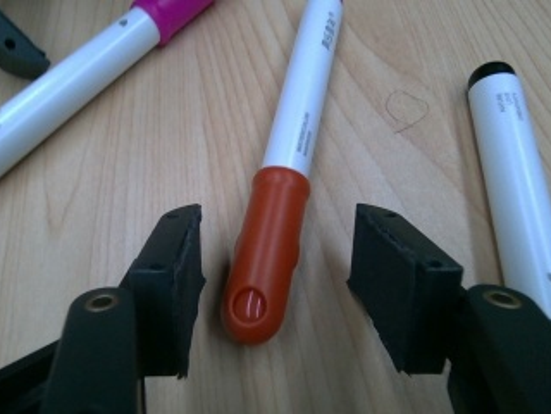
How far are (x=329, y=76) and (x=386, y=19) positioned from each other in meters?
0.041

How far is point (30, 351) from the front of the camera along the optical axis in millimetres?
95

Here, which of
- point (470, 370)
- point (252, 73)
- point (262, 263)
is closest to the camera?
point (470, 370)

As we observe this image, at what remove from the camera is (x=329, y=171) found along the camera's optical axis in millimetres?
126

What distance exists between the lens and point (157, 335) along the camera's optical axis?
0.066 meters

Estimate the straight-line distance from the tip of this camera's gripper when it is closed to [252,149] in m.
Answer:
0.031

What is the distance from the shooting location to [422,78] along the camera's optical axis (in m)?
0.146

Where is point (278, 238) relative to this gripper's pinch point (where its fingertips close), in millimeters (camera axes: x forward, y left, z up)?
(-15, -1, -2)

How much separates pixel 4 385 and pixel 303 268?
0.076 m

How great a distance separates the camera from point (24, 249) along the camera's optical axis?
0.106 metres

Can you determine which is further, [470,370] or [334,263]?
[334,263]

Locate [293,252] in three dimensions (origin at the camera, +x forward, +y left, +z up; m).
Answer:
(0.100, -0.005, -0.012)

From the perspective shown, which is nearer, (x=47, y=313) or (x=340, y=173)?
(x=47, y=313)

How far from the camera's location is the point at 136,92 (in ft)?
0.441

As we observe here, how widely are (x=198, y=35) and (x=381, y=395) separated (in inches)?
5.53

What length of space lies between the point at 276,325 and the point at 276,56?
104 mm

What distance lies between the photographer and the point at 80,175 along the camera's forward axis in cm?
11.8

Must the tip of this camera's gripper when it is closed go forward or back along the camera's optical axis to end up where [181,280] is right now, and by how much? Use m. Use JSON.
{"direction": "back", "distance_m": 0.043}

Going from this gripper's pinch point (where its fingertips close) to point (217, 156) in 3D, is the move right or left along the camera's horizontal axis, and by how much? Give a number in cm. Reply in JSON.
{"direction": "left", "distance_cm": 1.9}

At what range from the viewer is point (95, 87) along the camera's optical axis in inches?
4.97

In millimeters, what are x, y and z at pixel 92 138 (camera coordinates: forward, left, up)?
(125, 63, 24)

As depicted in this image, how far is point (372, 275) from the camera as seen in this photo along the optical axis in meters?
0.083

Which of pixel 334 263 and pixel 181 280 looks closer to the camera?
pixel 181 280

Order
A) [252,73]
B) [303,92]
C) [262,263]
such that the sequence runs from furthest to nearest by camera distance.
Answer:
[252,73] > [303,92] > [262,263]

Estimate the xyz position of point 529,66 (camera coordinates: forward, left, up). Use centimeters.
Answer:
(15.2, -9.8, 5.4)

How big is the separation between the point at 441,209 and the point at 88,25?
0.156 metres

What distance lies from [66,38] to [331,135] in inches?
4.60
